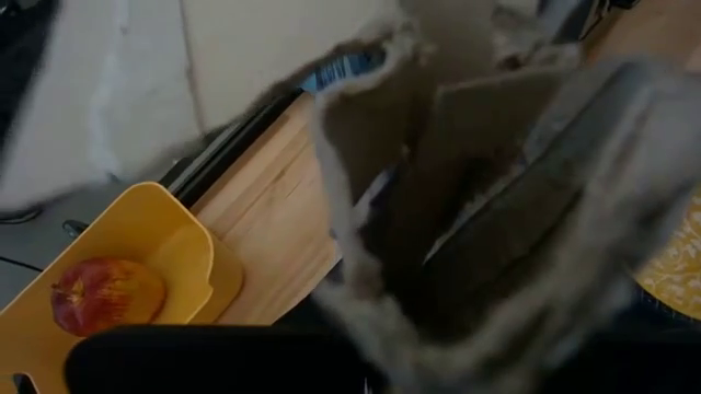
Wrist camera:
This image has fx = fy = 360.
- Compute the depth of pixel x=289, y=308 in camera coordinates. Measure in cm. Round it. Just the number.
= 34
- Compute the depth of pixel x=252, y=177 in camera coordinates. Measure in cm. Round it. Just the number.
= 42
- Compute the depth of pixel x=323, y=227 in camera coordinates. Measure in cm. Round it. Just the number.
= 37
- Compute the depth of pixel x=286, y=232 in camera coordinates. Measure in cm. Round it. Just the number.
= 38
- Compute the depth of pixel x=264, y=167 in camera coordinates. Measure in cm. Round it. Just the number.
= 42
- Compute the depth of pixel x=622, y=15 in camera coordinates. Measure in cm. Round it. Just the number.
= 40
